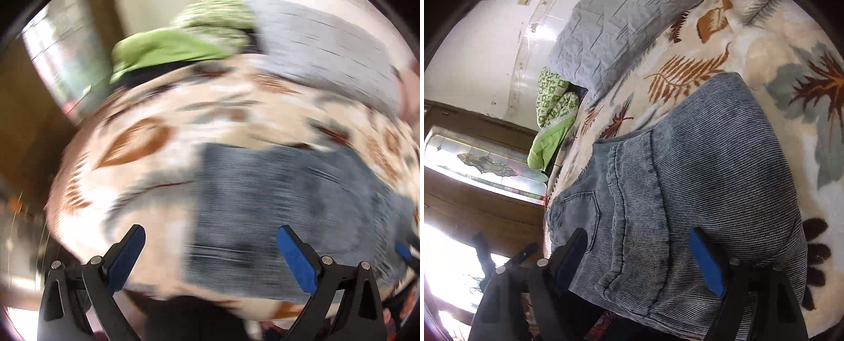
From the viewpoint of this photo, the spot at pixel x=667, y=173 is 13.1 centimetres away.
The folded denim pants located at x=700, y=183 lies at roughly 10.9 centimetres from the camera.
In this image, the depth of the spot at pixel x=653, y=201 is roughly 14.1 centimetres.
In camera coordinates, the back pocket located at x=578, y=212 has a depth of 27.4 centimetres.
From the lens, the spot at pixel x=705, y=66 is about 15.7 centimetres away.
